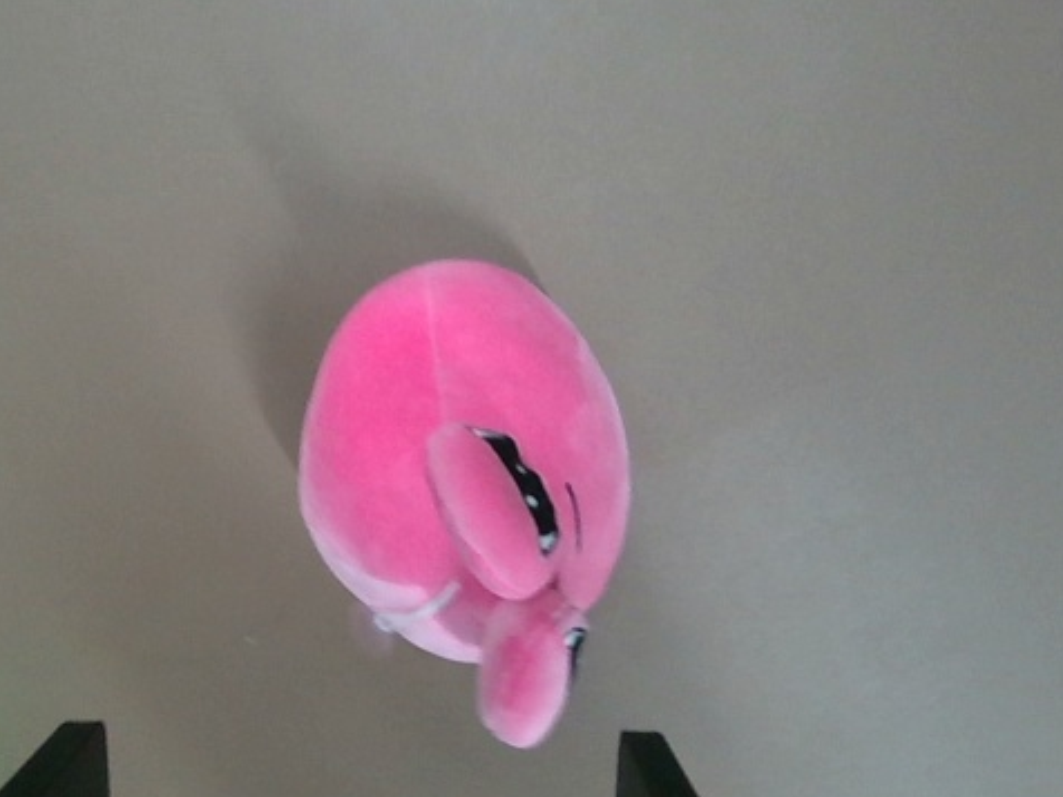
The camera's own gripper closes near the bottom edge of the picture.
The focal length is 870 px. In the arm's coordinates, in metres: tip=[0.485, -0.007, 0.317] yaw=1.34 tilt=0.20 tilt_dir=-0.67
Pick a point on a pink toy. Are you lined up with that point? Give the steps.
Pink toy: pixel (467, 472)
Spot straight below the gripper: (426, 506)
Gap right in the image ≈ 0.016 m
Gap up in the image ≈ 0.023 m
Image right, in the arm's axes = (cos(yaw), sin(yaw)) = (cos(1.34), sin(1.34)) = (0.229, 0.973)
Image up, in the arm's axes = (-sin(yaw), cos(yaw)) = (-0.973, 0.229)
Move = gap right × image right + gap up × image up = 0.016 × (0.229, 0.973) + 0.023 × (-0.973, 0.229) = (-0.019, 0.021) m
Target = tip + move = (0.485, -0.007) + (-0.019, 0.021) = (0.466, 0.014) m
Distance to move = √((-0.019)² + 0.021²) = 0.028 m
Lined up (within 0.02 m)? 0.028 ≥ 0.02, so no
